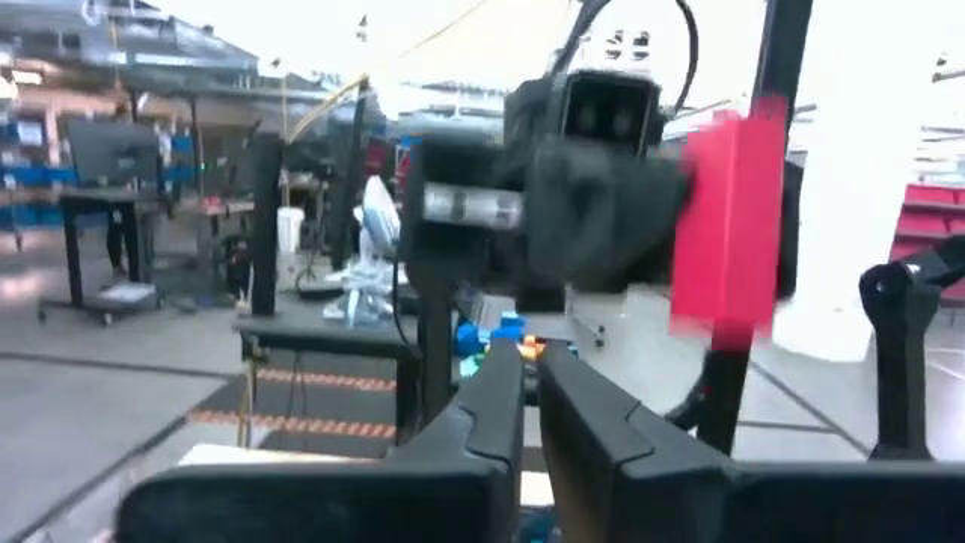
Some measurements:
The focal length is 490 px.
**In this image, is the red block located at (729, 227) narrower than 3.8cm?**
yep

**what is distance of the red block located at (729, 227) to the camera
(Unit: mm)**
It's about 125mm away.

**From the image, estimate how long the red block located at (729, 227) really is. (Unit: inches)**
around 2.2in

